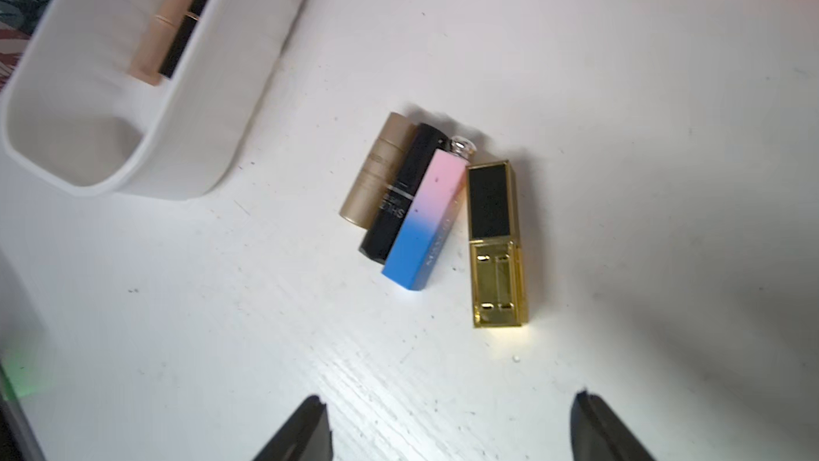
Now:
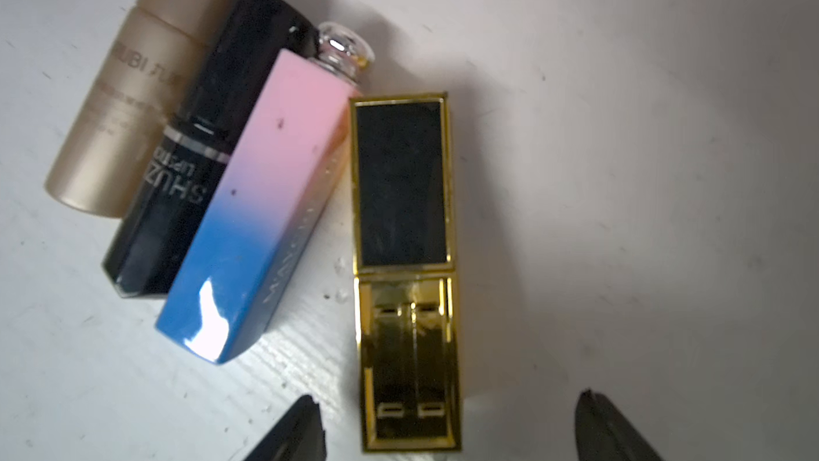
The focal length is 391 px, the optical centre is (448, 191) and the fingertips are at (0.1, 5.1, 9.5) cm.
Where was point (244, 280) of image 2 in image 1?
[420, 250]
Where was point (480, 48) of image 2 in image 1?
[529, 141]
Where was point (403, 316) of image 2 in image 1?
[491, 261]
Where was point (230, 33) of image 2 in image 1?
[415, 145]
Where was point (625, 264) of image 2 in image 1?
[614, 245]
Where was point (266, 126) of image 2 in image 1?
[430, 181]
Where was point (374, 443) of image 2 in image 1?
[479, 324]
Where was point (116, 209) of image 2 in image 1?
[366, 222]
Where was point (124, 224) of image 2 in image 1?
[369, 229]
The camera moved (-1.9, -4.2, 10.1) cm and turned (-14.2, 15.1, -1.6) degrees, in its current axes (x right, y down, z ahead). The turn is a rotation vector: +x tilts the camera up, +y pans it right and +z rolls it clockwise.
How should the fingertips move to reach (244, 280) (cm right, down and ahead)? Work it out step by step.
Match in image 1: (420, 250)
Lens distortion: small
Corrected for the turn = (420, 250) rotated by (14.2, -15.1, 1.6) degrees = (312, 150)
Parallax in y = 150 - 280 = -130 px
Pixels from centre = 150 - 191 = -41 px
Depth = (focal length * move down - pixels from centre * move ahead) / parallax = (391 * (-4.2) - (-41) * 10.1) / (-130) = (-1642.2 - (-414.1)) / (-130) = -1228.1 / (-130) = 9.4 cm
Right of the camera ≈ -4.9 cm
Down from the camera ≈ 2.0 cm
Offset = (right, down, depth) - fingertips = (-4.9, 2.0, 9.4) - (0.1, 5.1, 9.5) = (-5.0, -3.1, -0.1) cm
Is that point where the fingertips would close? no
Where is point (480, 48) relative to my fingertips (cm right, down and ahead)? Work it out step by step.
Match in image 1: (529, 141)
Lens distortion: small
Corrected for the turn = (529, 141) rotated by (14.2, -15.1, 1.6) degrees = (429, 40)
Parallax in x = 429 - 480 = -51 px
Pixels from centre = 429 - 448 = -19 px
Depth = (focal length * move right - pixels from centre * move ahead) / parallax = (391 * (-1.9) - (-19) * 10.1) / (-51) = (-742.9 - (-191.9)) / (-51) = -551 / (-51) = 10.8 cm
Right of the camera ≈ 0.9 cm
Down from the camera ≈ -3.7 cm
Offset = (right, down, depth) - fingertips = (0.9, -3.7, 10.8) - (0.1, 5.1, 9.5) = (0.8, -8.8, 1.3) cm
Is that point where the fingertips would close? no
